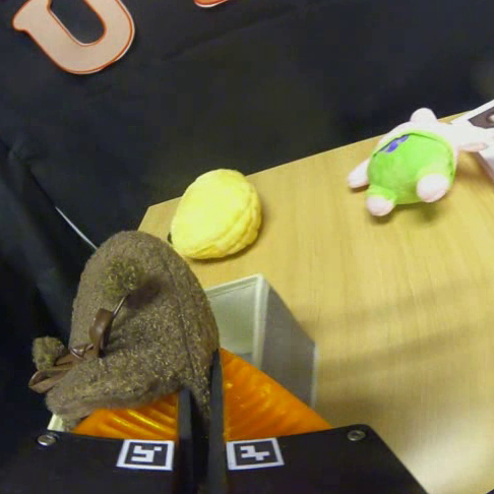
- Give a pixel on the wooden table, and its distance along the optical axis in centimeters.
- (428, 311), 29.5 centimeters
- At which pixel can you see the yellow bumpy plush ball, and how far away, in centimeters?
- (214, 213), 49.9 centimeters
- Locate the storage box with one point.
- (270, 326)
